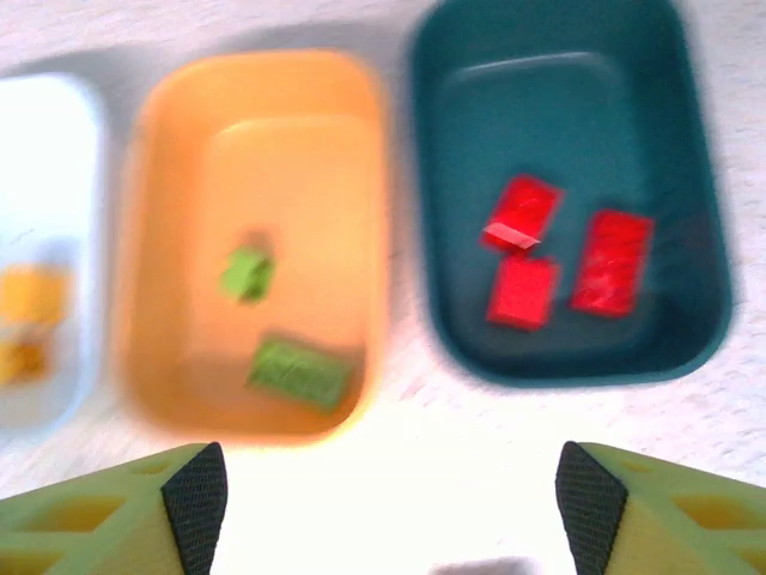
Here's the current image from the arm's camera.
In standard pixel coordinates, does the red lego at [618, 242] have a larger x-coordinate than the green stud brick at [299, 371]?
Yes.
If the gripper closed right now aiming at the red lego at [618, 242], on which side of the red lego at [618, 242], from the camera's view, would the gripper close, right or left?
Left.
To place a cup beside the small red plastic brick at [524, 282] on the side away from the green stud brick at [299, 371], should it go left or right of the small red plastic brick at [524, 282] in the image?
Right.
